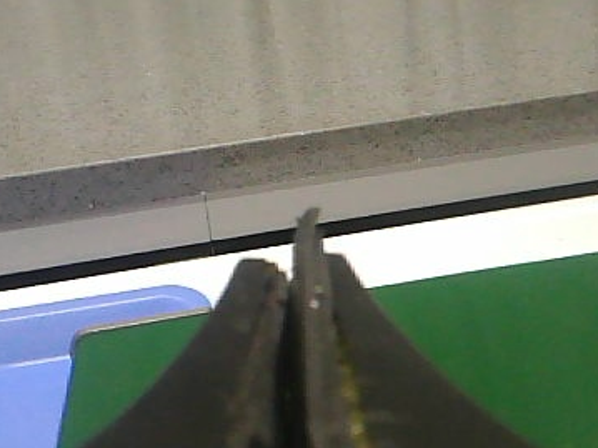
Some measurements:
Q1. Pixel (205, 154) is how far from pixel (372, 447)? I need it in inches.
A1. 22.3 inches

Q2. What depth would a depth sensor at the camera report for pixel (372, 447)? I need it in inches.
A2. 2.7 inches

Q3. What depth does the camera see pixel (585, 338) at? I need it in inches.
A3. 17.0 inches

